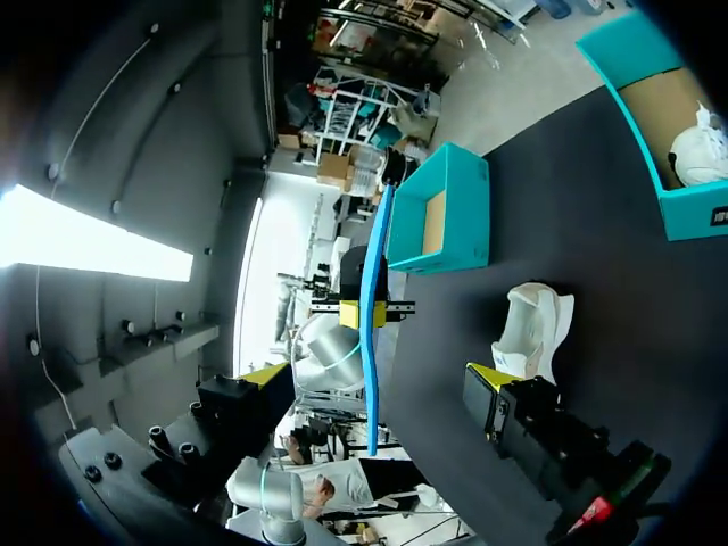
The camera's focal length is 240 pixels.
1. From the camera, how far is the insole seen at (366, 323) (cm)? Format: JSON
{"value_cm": 19}
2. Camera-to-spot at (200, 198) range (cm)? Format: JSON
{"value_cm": 316}
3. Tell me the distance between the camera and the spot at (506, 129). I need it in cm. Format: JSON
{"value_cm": 142}
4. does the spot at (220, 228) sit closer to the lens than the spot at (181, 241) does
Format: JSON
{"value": false}
